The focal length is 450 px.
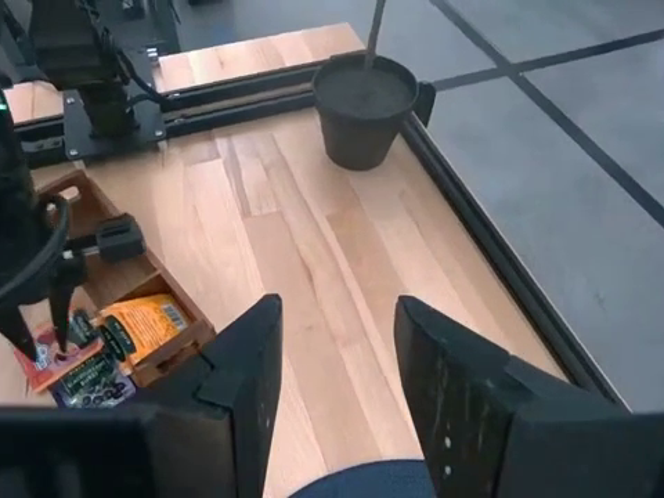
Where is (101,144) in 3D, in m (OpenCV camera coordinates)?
(-0.289, -0.131, 0.542)

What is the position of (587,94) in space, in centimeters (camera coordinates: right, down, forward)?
(105.3, -64.0, 194.2)

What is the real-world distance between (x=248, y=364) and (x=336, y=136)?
473mm

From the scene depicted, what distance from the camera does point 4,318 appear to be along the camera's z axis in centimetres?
30.8

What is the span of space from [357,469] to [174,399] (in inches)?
14.15

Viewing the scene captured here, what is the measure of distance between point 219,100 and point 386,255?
0.325 metres

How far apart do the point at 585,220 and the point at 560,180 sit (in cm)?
18.3

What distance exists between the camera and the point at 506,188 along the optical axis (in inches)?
63.01

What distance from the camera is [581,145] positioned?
1751mm

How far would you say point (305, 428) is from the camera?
0.393 meters

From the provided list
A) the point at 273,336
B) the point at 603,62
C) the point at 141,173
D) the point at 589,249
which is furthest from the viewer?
the point at 603,62

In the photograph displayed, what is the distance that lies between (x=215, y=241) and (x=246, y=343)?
435mm

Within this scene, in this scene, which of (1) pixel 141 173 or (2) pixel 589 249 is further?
(2) pixel 589 249

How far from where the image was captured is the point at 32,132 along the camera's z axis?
1.820ft

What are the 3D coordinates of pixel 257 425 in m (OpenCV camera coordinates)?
(-0.013, 0.030, 0.075)

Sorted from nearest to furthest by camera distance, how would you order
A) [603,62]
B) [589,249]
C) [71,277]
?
1. [71,277]
2. [589,249]
3. [603,62]

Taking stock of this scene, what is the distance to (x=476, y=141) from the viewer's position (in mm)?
1732

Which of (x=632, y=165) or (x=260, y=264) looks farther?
(x=632, y=165)

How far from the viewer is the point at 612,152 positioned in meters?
1.740

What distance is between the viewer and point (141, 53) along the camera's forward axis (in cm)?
65.8

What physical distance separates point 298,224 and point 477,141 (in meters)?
1.399

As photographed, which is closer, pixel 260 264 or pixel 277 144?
pixel 260 264

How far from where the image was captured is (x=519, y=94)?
191.5 cm
